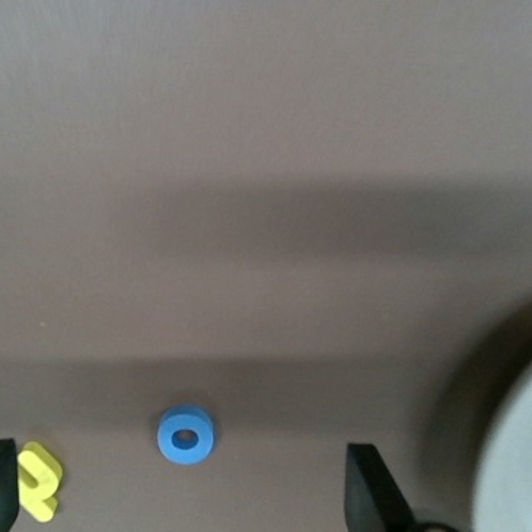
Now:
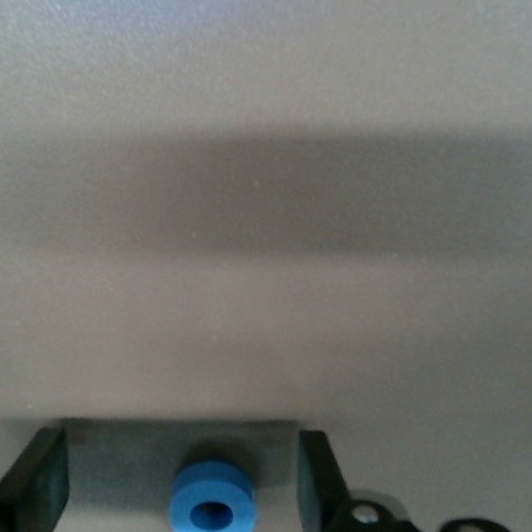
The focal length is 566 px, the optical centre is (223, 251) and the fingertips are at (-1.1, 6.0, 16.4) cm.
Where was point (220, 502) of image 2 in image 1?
[191, 430]
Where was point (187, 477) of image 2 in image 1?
[170, 413]
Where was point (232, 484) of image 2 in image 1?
[199, 418]
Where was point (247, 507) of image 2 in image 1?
[208, 434]
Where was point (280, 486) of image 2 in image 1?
[233, 421]
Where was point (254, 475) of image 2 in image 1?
[214, 413]
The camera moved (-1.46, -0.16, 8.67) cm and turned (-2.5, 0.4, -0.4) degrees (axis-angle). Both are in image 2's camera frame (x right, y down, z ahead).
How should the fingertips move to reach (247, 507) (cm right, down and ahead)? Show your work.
In image 1: (208, 434)
Lens distortion: small
Without the rotation = (208, 434) rotated by (2.5, -0.4, 0.4) degrees = (203, 407)
Parallax in y = 407 − 507 = -100 px
Pixels from centre = 407 − 251 = 156 px
Depth = (focal length × move down − pixels from centre × move ahead) ÷ parallax = (566 × (-0.16) − 156 × 8.67) ÷ (-100) = (-90.56 − 1352.52) ÷ (-100) = -1443.08 ÷ (-100) = 14.4 cm
Right of the camera = (x − centre x) × depth ÷ focal length = (247 − 223) × 14.4 ÷ 566 = 0.6 cm
Down from the camera = (y − centre y) × depth ÷ focal length = (507 − 251) × 14.4 ÷ 566 = 6.5 cm
From the fingertips = (right, down, depth) − fingertips = (0.6, 6.5, 14.4) − (-1.1, 6.0, 16.4) = (1.7, 0.5, -2.0) cm
Would the fingertips close on that exact spot? yes
